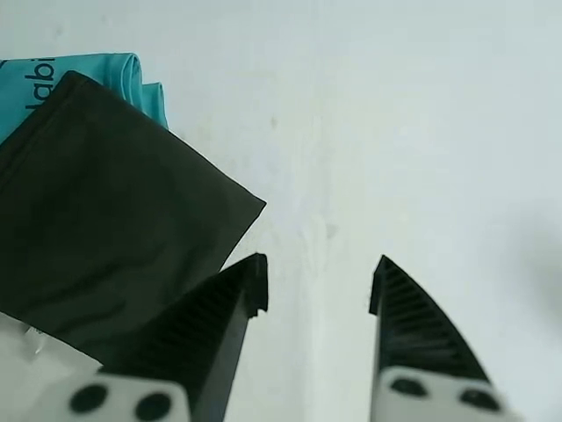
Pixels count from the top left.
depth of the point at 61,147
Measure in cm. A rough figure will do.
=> It's 20 centimetres away.
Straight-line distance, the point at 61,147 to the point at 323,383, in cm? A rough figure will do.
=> I get 23 centimetres.
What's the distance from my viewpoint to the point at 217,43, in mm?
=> I'd estimate 337 millimetres.
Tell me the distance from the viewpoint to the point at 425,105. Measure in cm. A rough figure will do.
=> Depth: 35 centimetres.
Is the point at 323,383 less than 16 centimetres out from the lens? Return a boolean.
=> False
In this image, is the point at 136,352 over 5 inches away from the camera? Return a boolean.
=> False
